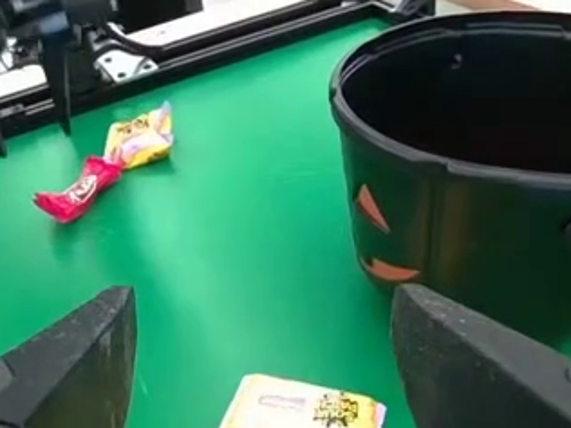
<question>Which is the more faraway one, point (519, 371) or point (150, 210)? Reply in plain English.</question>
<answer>Seen from the camera, of point (519, 371) and point (150, 210) the further one is point (150, 210).</answer>
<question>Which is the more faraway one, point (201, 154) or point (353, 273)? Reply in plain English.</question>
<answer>Seen from the camera, of point (201, 154) and point (353, 273) the further one is point (201, 154).</answer>
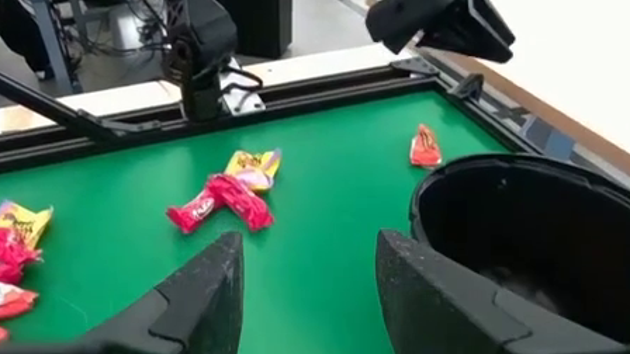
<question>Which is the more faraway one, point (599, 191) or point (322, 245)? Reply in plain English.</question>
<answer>Seen from the camera, of point (599, 191) and point (322, 245) the further one is point (322, 245).</answer>
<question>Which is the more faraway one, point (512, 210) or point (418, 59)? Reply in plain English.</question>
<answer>Seen from the camera, of point (512, 210) and point (418, 59) the further one is point (418, 59).</answer>
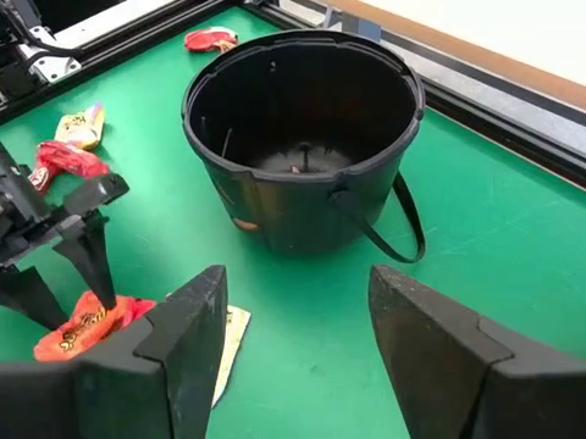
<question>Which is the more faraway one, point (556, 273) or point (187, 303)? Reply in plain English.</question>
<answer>Seen from the camera, of point (556, 273) and point (187, 303) the further one is point (556, 273).</answer>
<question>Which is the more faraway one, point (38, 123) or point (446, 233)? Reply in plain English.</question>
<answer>Seen from the camera, of point (38, 123) and point (446, 233) the further one is point (38, 123).</answer>
